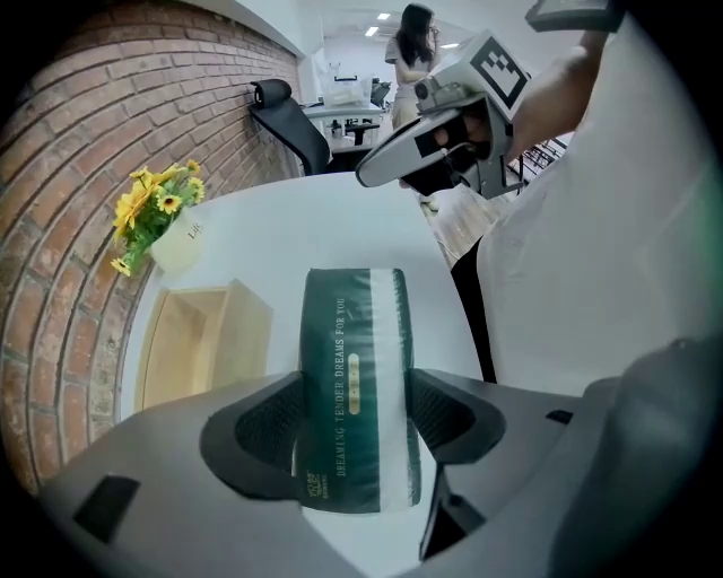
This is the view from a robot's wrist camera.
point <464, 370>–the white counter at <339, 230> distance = 26.4 centimetres
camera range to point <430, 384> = 7.0 centimetres
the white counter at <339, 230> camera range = 26.6 centimetres
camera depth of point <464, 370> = 17.0 centimetres
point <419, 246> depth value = 25.2 centimetres
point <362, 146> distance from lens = 68.2 centimetres
